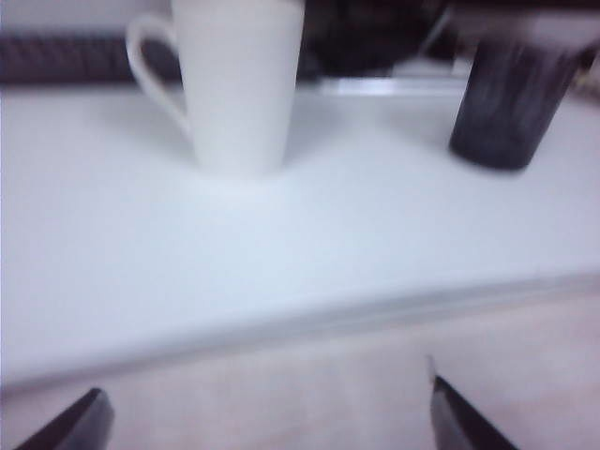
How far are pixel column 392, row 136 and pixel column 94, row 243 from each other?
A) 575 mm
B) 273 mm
B
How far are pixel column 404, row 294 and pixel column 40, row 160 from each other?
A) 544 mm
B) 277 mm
B
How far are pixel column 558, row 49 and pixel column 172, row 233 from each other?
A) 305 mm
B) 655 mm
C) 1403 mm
A
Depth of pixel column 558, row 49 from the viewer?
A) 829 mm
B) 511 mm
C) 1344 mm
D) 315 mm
D
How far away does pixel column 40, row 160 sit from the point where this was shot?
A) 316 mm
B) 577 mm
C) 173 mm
A
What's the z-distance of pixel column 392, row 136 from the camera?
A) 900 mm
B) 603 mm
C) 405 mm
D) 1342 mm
C
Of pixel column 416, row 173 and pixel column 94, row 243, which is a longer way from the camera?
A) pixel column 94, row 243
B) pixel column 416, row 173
B
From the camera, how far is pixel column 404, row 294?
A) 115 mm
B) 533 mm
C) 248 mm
C
